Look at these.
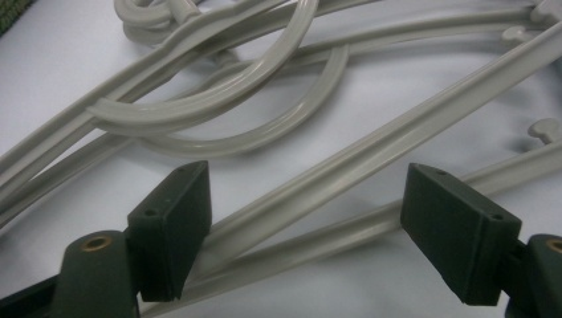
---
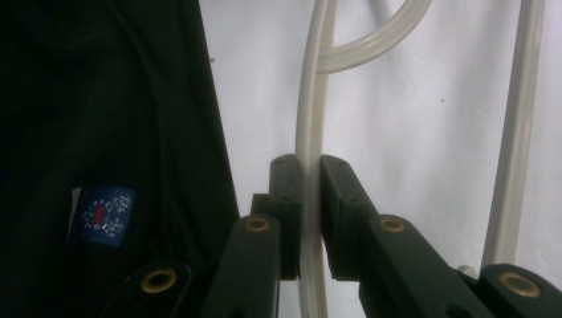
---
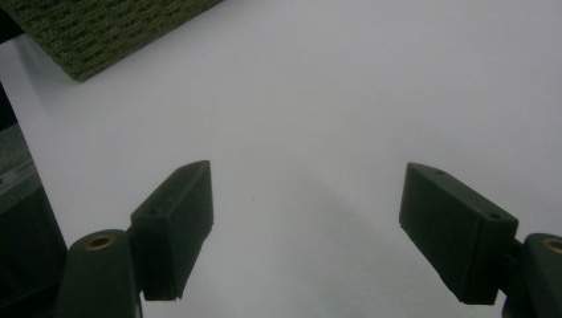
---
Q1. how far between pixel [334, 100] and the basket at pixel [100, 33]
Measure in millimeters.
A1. 271

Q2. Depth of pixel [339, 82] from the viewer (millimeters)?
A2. 273

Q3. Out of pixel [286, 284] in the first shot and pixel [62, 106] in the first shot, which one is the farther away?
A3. pixel [62, 106] in the first shot

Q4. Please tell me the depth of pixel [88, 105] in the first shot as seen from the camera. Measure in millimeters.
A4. 107

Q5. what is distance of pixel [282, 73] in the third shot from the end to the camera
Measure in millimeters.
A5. 162

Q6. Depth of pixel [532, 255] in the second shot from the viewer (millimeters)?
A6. 135

